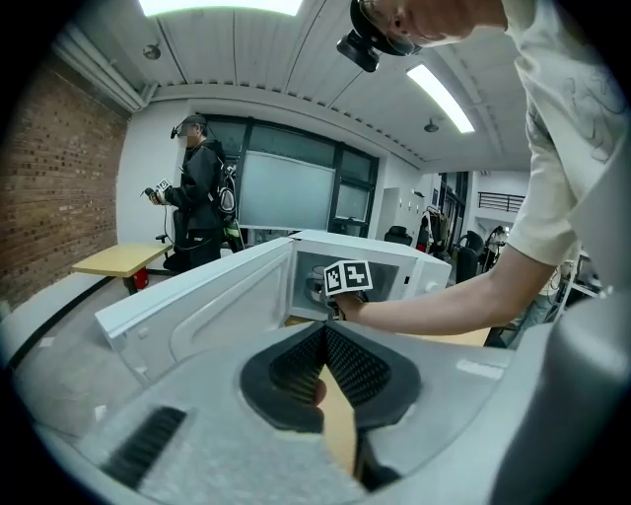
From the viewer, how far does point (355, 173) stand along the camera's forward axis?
2.750 metres

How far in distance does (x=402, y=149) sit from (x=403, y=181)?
0.694 meters

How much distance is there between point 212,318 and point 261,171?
257.8 centimetres

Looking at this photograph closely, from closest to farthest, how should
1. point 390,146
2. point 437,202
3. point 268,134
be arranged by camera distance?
point 268,134, point 390,146, point 437,202

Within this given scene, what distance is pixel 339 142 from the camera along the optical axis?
244.3 centimetres

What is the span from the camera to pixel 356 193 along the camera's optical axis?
2833mm

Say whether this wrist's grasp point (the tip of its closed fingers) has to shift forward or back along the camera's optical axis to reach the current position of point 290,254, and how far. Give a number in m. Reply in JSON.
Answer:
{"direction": "forward", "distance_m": 0.242}

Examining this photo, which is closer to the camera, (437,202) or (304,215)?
(304,215)

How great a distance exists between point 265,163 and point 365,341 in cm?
269.2

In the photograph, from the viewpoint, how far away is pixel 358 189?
2826 millimetres

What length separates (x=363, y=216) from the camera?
9.906 feet

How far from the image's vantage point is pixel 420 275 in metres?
0.329

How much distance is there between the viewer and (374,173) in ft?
9.185

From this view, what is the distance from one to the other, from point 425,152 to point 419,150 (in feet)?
0.460

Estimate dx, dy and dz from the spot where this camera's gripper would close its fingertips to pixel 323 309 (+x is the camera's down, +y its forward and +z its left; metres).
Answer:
(0.121, 0.321, -0.011)

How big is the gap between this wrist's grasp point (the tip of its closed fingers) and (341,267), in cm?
18.7

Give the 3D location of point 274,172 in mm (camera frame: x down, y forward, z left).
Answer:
(-1300, 2226, 702)

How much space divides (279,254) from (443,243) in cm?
427.4

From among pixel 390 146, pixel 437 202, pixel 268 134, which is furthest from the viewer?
pixel 437 202

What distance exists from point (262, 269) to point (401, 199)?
283.0 centimetres

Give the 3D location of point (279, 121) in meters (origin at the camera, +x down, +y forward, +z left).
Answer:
(-2.130, 1.954, 0.623)

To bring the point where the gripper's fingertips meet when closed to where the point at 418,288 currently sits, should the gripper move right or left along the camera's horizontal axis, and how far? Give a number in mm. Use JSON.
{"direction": "right", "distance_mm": 252}

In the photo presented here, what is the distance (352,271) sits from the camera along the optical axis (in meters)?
0.290

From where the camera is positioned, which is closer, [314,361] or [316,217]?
[314,361]

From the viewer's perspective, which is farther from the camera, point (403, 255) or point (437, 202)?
point (437, 202)

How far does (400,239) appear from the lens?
2090 mm

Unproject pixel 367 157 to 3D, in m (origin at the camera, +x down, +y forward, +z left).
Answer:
(-1.965, 2.726, -1.038)
